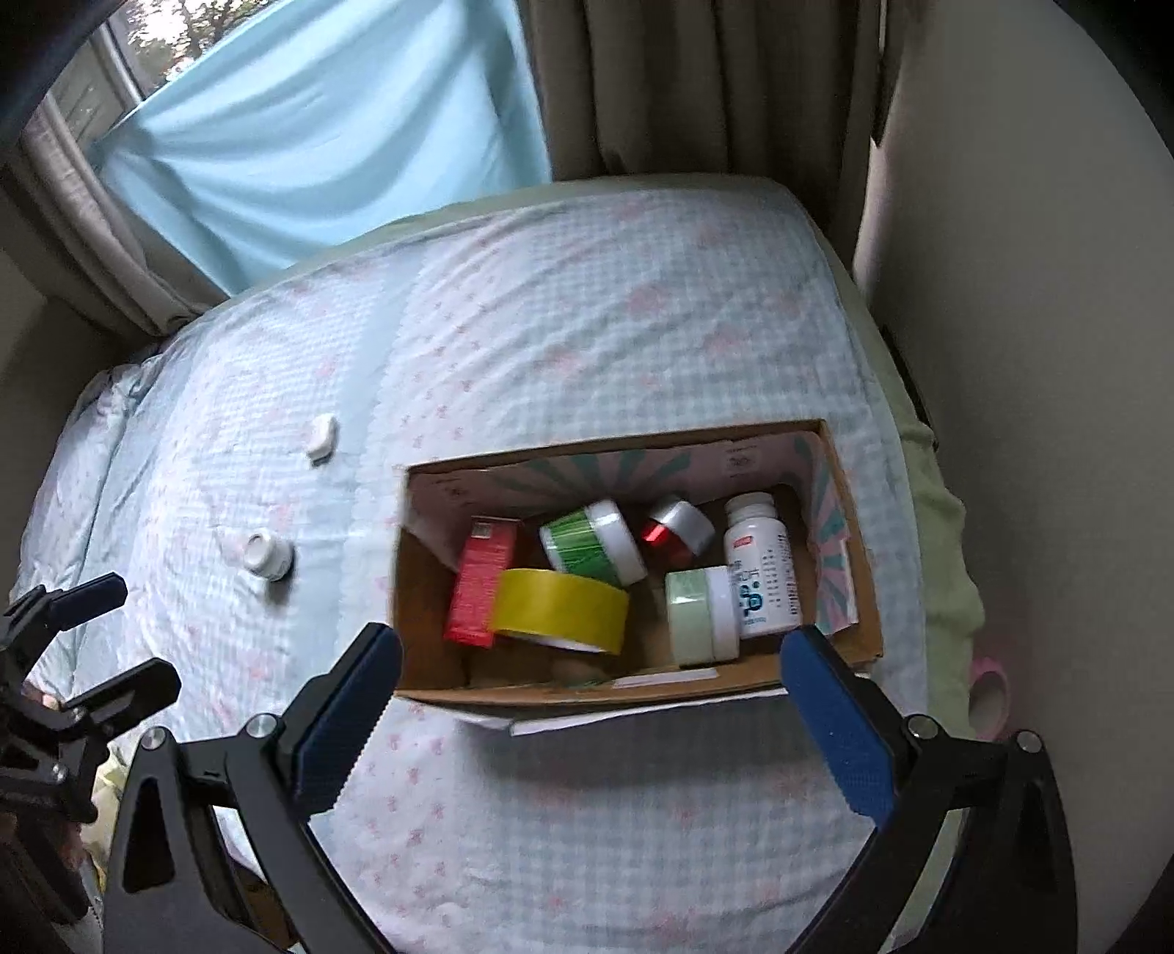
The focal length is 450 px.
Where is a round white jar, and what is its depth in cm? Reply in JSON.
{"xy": [268, 555], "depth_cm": 37.8}
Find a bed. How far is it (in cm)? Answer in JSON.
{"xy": [588, 309], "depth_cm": 47.2}
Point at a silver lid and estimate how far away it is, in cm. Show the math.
Position in the image: (681, 527)
Endpoints: (660, 501), (708, 542)
Size in pixels = sqrt((708 - 660)^2 + (542 - 501)^2) = 63 px
Real size ≈ 4.6 cm
Depth = focal length * real size / size in pixels = 450 * 4.6 / 63 = 32.9 cm
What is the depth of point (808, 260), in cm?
47.1
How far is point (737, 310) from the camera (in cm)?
44.8
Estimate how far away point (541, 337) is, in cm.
46.5
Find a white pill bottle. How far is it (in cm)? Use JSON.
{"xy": [760, 573], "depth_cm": 28.8}
